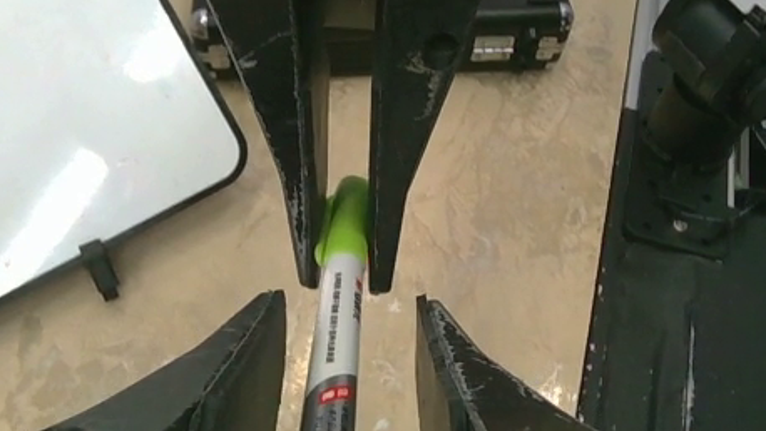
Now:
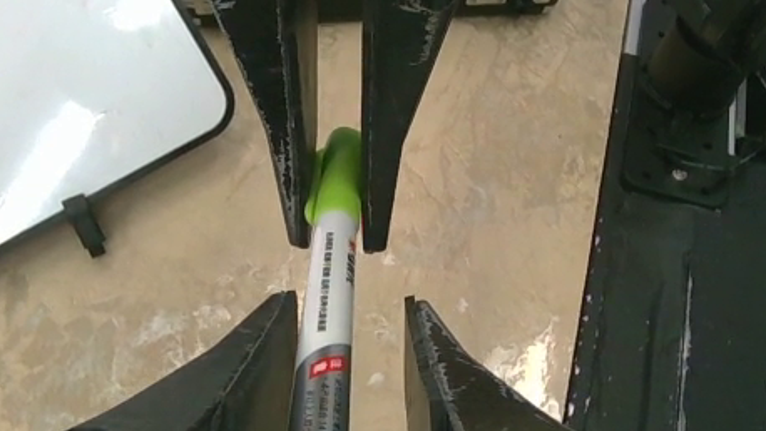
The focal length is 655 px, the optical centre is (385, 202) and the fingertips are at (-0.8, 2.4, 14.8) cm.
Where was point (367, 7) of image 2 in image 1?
[375, 66]
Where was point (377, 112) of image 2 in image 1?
[383, 162]
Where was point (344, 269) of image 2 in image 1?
[351, 306]
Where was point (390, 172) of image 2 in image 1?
[395, 219]
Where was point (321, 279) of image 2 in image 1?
[330, 315]
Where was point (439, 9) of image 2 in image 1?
[441, 69]
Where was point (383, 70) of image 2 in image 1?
[390, 123]
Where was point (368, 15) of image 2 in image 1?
[377, 74]
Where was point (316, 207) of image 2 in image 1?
[326, 250]
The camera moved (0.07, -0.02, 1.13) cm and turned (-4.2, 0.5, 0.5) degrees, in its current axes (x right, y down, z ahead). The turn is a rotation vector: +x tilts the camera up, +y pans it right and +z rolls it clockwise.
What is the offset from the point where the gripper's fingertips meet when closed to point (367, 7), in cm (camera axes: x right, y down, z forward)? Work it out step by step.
Same point in image 1: (375, 66)
Lens distortion: small
Without the rotation = (375, 66) rotated by (4.2, -0.5, -0.5) degrees = (368, 15)
Shift in y = 15 - 7 = 8 px, too small to triangulate
Depth: about 13.5 cm
Right of the camera = (x - centre x) * depth / focal length = (367 - 385) * 13.5 / 655 = -0.4 cm
Down from the camera = (y - centre y) * depth / focal length = (7 - 202) * 13.5 / 655 = -4.0 cm
Offset = (right, down, depth) - fingertips = (-0.4, -4.0, 13.5) - (-0.8, 2.4, 14.8) = (0.4, -6.4, -1.3) cm
Is that point where the fingertips would close? no
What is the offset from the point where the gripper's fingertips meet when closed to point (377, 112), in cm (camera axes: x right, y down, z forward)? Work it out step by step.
Same point in image 1: (383, 162)
Lens distortion: small
Without the rotation = (383, 162) rotated by (4.2, -0.5, -0.5) degrees = (377, 114)
Shift in y = 114 - 112 = 2 px, too small to triangulate
Depth: about 14.7 cm
Right of the camera = (x - centre x) * depth / focal length = (377 - 385) * 14.7 / 655 = -0.2 cm
Down from the camera = (y - centre y) * depth / focal length = (112 - 202) * 14.7 / 655 = -2.0 cm
Offset = (right, down, depth) - fingertips = (-0.2, -2.0, 14.7) - (-0.8, 2.4, 14.8) = (0.6, -4.4, -0.1) cm
Is that point where the fingertips would close? no
